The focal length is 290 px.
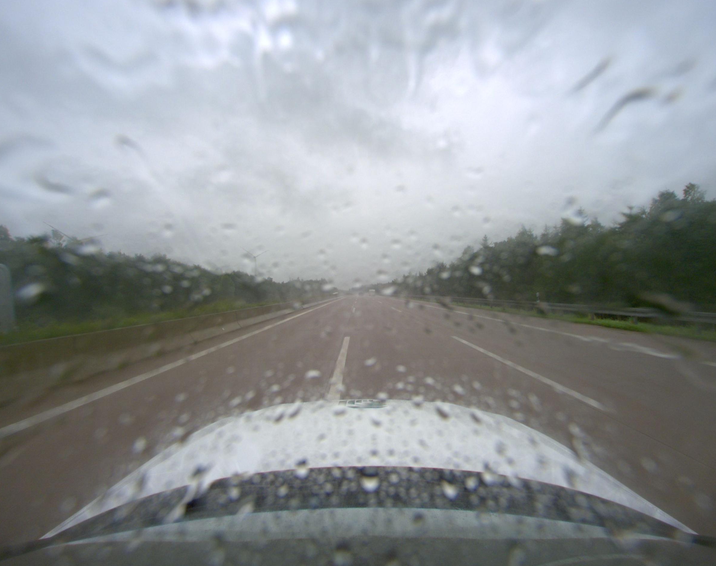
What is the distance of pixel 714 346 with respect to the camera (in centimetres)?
717

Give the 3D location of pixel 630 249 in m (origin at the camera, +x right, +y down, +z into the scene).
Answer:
(25.34, -3.05, 27.18)

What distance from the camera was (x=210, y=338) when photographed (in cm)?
972

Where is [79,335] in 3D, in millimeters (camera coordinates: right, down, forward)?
(-5308, 999, 5535)

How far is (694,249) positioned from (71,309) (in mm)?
38381

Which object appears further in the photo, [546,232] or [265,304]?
[546,232]

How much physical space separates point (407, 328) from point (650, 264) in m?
30.4

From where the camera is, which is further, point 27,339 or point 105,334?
point 105,334

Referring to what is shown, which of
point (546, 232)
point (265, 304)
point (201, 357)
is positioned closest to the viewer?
point (201, 357)

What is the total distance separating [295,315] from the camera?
61.6 ft

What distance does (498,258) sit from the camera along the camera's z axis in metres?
55.7

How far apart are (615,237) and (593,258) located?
2777mm

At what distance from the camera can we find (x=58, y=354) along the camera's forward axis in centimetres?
494

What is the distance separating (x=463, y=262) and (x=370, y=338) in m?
61.2

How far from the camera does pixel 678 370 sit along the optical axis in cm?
535

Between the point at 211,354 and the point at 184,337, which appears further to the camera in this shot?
the point at 184,337

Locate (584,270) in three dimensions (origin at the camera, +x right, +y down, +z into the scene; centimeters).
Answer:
(2452, -137, 3158)

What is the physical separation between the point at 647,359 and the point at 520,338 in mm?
2947

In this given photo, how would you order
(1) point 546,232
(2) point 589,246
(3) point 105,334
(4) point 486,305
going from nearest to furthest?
(3) point 105,334, (4) point 486,305, (2) point 589,246, (1) point 546,232

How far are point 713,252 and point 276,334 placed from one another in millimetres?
30584

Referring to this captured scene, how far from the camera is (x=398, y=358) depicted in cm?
650

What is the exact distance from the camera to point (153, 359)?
6.76 metres

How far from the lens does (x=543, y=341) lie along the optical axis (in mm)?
8147
